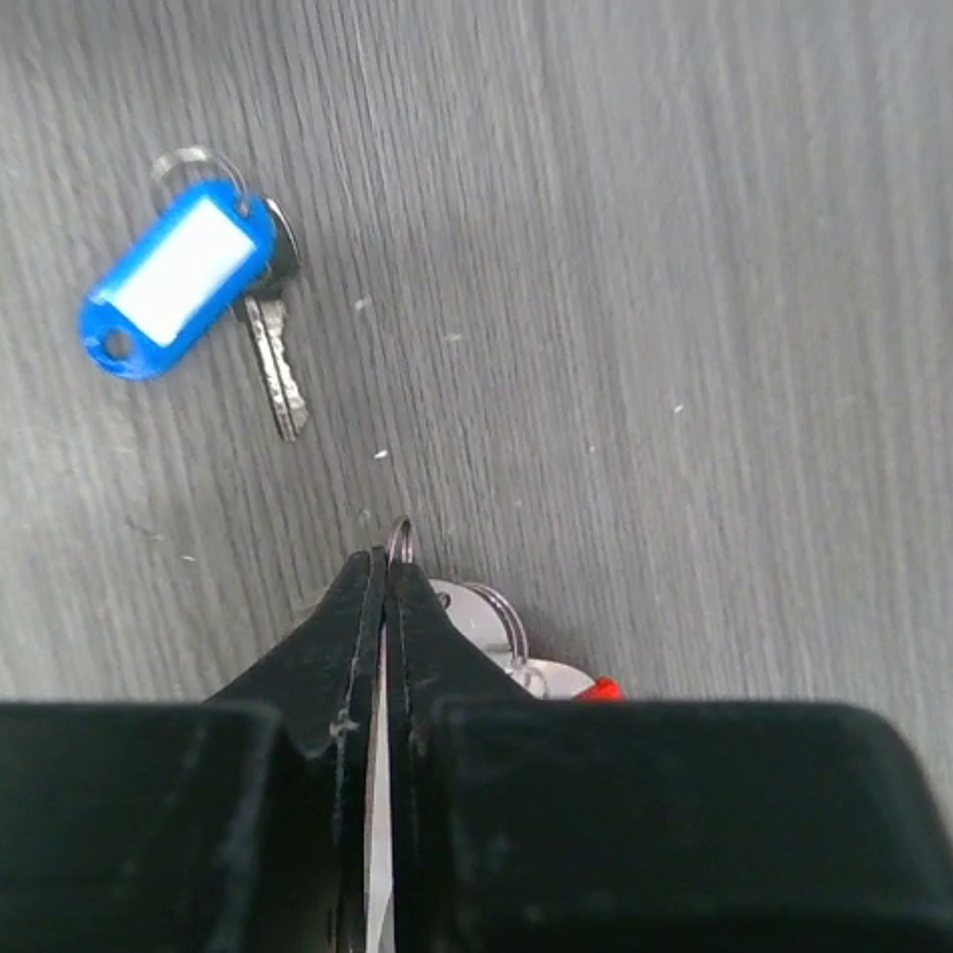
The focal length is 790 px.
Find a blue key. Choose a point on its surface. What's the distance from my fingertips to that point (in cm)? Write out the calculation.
Where the fingertips would meet: pixel (382, 577), depth: about 14.9 cm
Blue key: pixel (204, 252), depth: about 16.4 cm
Forward = object depth - fingertip depth = 16.4 - 14.9 = 1.5 cm
Right of the fingertips: about -3.8 cm
Down from the fingertips: about -6.6 cm
Distance = sqrt(forward^2 + right^2 + down^2) = sqrt(1.5^2 + (-3.8)^2 + (-6.6)^2) = 7.8 cm
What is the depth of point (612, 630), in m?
0.20
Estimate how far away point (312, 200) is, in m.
0.17
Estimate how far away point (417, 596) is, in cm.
12.1
